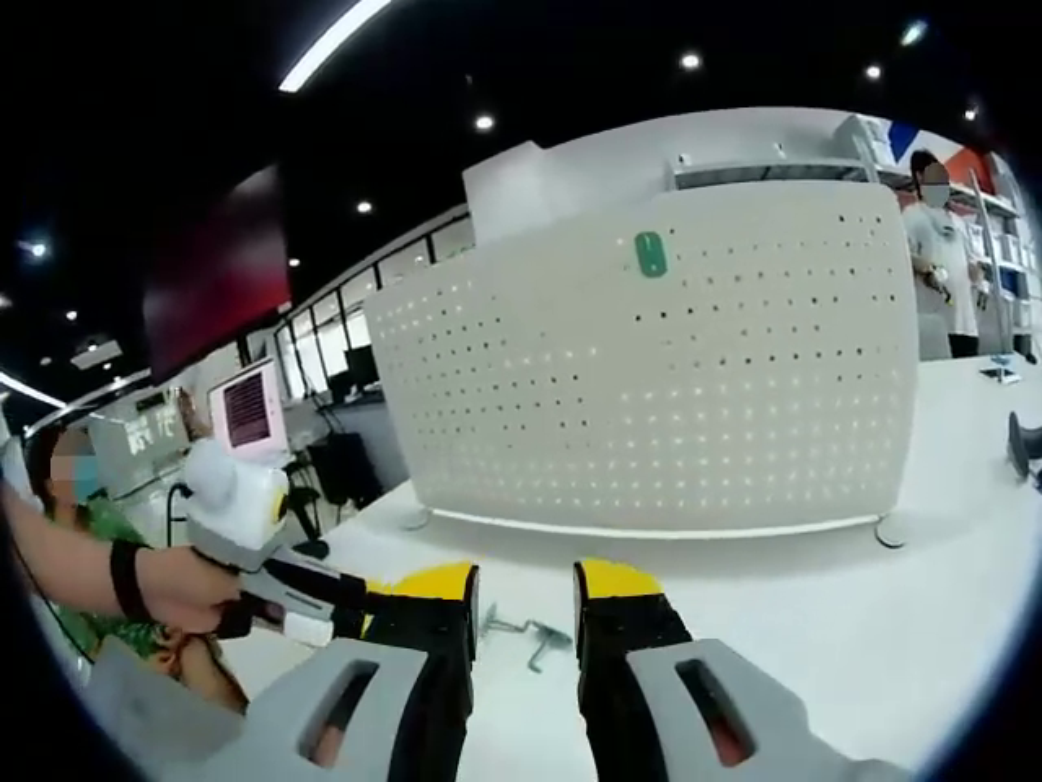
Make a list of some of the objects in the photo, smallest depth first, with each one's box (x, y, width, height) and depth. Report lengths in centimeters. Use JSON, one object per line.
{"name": "white pegboard", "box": [366, 181, 551, 355], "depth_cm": 27.9}
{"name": "green plastic holder", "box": [635, 231, 33, 48], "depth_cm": 28.6}
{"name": "black object", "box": [293, 539, 38, 21], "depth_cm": 44.9}
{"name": "computer monitor", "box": [208, 358, 80, 105], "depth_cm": 64.1}
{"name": "black object", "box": [308, 433, 75, 77], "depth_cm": 236.1}
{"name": "black object", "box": [329, 370, 28, 34], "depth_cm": 263.1}
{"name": "computer monitor", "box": [345, 345, 34, 44], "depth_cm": 269.4}

